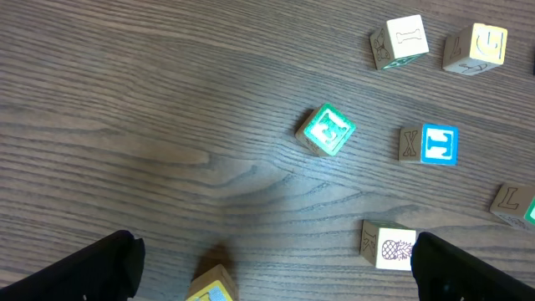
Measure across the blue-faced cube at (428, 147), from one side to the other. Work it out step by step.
Physical size ≈ 3.1 cm
Opposite edges: (427, 163), (430, 124)
Size in the image = √((430 - 427)² + (163 - 124)²) = 39 px
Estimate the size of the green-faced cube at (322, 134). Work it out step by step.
Physical size ≈ 3.5 cm
Opposite edges: (311, 149), (340, 113)
Size in the image = √((340 - 311)² + (149 - 113)²) = 46 px
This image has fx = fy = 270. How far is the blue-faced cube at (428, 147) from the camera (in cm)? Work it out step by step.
Depth = focal length · physical size / size in the image = 270 · 3.1 / 39 = 21.5 cm
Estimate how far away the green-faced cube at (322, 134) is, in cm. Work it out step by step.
Depth = focal length · physical size / size in the image = 270 · 3.5 / 46 = 20.5 cm
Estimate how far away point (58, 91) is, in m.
0.213
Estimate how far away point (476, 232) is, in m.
0.243
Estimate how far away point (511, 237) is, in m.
0.246
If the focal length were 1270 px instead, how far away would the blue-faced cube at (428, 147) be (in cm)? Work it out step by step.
Depth = focal length · physical size / size in the image = 1270 · 3.1 / 39 = 100.9 cm
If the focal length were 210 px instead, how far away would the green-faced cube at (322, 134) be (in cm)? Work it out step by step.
Depth = focal length · physical size / size in the image = 210 · 3.5 / 46 = 16.0 cm
